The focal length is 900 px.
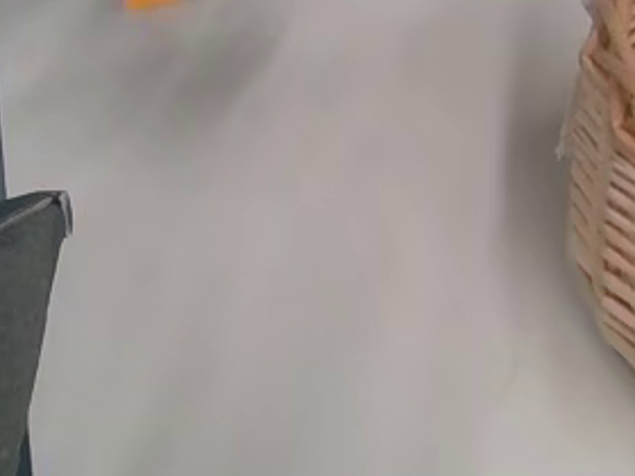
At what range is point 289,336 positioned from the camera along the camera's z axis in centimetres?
32.7

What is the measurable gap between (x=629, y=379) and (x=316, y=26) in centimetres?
25.7

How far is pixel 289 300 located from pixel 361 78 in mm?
140

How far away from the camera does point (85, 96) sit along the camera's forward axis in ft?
1.482

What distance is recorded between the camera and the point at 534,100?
401mm

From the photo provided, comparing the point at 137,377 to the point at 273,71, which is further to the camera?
the point at 273,71

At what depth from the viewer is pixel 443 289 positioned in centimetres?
33.0

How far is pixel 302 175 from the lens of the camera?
38.7 cm

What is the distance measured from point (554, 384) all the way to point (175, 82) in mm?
248

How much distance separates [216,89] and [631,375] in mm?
242

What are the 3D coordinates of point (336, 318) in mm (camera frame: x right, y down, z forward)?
(7, 28, 329)

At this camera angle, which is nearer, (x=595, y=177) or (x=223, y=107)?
(x=595, y=177)

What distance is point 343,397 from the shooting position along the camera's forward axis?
1.001 ft

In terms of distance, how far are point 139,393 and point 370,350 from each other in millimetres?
81

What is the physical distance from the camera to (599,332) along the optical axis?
0.998ft

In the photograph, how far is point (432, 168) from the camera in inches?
14.84

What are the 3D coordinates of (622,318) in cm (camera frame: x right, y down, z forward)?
(9.4, 2.5, 28.2)

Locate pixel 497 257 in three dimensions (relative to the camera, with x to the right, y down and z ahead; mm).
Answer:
(67, 7, 337)

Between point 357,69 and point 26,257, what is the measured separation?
1.182 feet

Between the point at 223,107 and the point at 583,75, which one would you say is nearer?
the point at 583,75

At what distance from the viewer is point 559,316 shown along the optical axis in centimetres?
31.4
